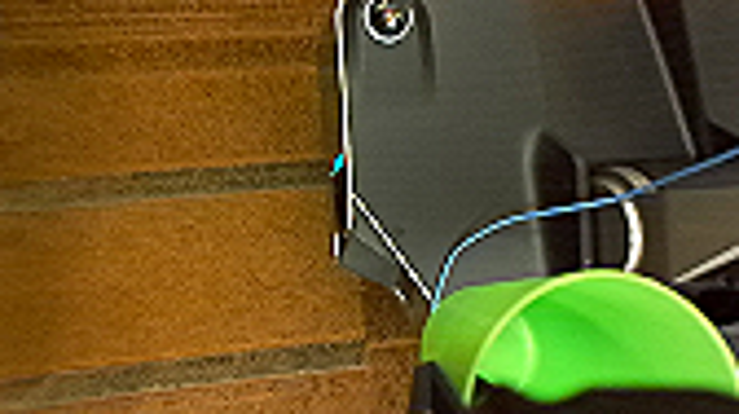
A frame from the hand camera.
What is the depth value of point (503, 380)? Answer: approx. 19.2 centimetres
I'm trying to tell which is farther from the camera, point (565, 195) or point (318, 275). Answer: point (318, 275)
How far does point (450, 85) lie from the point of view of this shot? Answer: approx. 43.3 centimetres
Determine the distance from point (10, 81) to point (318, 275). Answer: approx. 60.7 centimetres
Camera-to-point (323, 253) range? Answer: approx. 70.5 centimetres
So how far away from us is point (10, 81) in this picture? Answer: approx. 66.4 centimetres
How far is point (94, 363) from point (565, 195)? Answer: approx. 75.5 centimetres
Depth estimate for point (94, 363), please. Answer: approx. 66.1 centimetres
